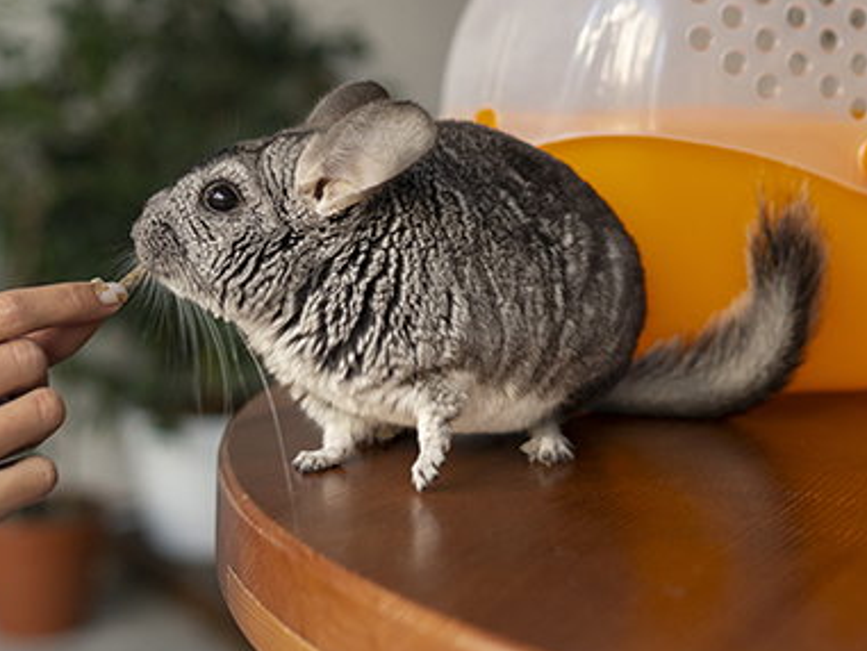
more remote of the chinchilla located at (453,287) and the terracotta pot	the terracotta pot
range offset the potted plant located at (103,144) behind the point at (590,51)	1.134 m
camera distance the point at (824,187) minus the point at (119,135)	-1.101 m
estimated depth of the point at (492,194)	0.573 m
